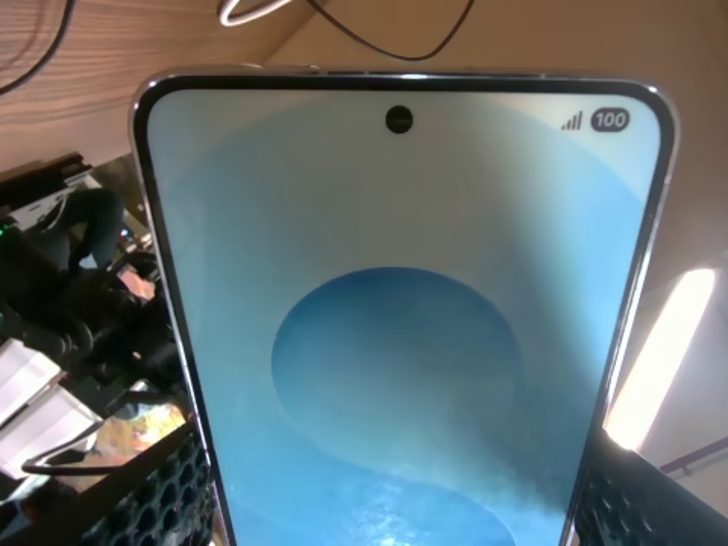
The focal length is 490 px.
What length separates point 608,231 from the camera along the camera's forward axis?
6.7cm

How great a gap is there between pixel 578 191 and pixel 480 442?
47 millimetres

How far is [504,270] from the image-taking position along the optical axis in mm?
72

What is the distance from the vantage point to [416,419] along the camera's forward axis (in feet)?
0.280

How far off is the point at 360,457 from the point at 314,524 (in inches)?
0.78

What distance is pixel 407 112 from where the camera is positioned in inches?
2.52

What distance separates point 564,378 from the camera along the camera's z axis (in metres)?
0.078

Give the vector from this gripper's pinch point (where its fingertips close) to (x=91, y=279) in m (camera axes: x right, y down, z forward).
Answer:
(-0.252, -0.028, 0.368)

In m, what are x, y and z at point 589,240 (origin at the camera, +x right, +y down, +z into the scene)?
(0.032, -0.005, 0.068)

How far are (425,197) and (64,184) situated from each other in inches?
22.15

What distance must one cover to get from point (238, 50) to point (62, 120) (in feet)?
0.955

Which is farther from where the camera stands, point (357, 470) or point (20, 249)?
point (20, 249)

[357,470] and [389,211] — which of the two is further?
[357,470]

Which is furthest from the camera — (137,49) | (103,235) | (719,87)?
(103,235)

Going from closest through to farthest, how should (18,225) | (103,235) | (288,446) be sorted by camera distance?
(288,446) < (18,225) < (103,235)

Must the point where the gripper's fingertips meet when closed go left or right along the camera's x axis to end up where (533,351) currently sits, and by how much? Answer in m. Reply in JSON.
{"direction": "right", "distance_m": 0.021}

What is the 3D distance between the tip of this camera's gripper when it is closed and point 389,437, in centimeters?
0.9

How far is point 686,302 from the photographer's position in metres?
2.208

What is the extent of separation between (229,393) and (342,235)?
3.5 cm

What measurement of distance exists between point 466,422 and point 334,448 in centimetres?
2.4

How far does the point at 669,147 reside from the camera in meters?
0.062

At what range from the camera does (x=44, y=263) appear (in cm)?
45.2

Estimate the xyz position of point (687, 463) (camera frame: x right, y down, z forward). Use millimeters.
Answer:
(1510, 888, 2169)

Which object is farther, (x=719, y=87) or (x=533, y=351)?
(x=719, y=87)

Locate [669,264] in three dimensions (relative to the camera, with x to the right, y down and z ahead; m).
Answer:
(0.578, -0.016, 0.887)

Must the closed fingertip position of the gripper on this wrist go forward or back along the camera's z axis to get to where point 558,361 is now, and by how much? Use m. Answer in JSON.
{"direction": "back", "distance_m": 0.017}

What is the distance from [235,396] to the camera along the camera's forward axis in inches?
3.38
